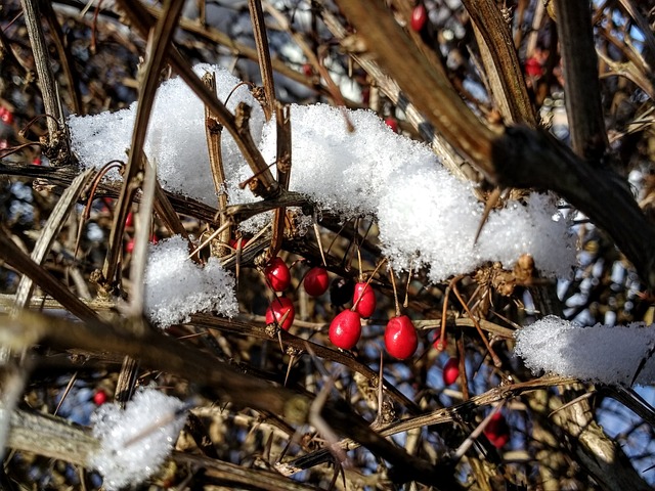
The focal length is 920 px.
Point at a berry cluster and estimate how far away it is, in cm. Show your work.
Location: (342, 320)
Endpoints: (264, 275), (418, 343)
Size in the image = sqrt((418 - 264)^2 + (343 - 275)^2) = 168 px
True size ≈ 3.7 cm
Distance from the camera = focal length * true size / size in the image = 920 * 3.7 / 168 = 20.3 cm
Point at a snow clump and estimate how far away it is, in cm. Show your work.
Location: (185, 284)
Endpoints: (145, 271), (237, 303)
Size in the image = sqrt((237 - 145)^2 + (303 - 271)^2) = 97 px
True size ≈ 2.0 cm
Distance from the camera = focal length * true size / size in the image = 920 * 2.0 / 97 = 19.0 cm
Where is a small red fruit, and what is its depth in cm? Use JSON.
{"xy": [400, 338], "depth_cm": 20.2}
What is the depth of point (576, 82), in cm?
14.2
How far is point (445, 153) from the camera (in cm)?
19.7
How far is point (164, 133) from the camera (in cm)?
20.8
